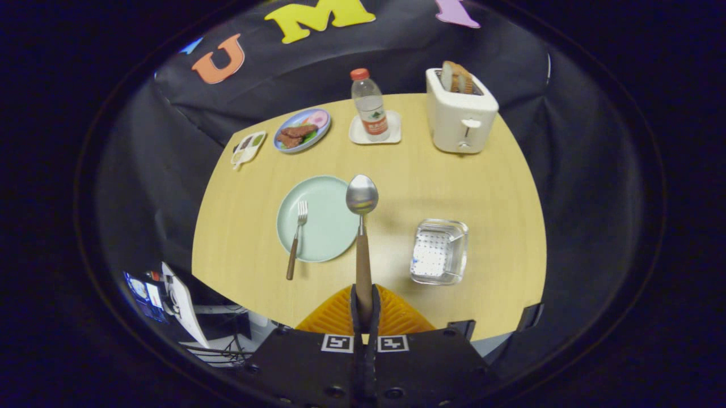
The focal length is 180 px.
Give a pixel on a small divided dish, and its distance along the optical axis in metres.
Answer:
[248, 148], 0.552 metres

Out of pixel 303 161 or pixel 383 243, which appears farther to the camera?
pixel 303 161

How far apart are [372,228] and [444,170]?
217 millimetres

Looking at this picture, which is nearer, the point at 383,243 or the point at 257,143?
the point at 383,243

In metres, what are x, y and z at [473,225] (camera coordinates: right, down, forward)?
(0.208, 0.041, 0.316)

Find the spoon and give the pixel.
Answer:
(362,195)

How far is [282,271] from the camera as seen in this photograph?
36.7 centimetres

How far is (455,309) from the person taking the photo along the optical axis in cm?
25.8

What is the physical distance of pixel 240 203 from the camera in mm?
477

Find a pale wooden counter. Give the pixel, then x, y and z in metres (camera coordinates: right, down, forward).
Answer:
[397, 170], at (0.065, -0.097, 0.402)

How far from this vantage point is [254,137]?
57.5cm

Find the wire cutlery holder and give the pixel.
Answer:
[440,251]

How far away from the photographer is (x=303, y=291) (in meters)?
0.338

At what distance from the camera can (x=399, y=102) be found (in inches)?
19.91

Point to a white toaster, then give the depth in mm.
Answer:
(460,110), 247 mm

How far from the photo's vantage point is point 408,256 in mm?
324

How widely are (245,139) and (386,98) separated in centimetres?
59.4

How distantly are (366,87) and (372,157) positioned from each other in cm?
20.0

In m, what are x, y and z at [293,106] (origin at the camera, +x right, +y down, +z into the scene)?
(-0.346, -0.536, 0.667)

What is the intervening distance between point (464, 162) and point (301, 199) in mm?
401

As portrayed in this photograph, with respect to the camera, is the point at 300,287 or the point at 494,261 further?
the point at 300,287

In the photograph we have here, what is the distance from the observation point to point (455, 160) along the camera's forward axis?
383 mm

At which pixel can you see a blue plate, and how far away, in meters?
(302, 130), 0.492 meters
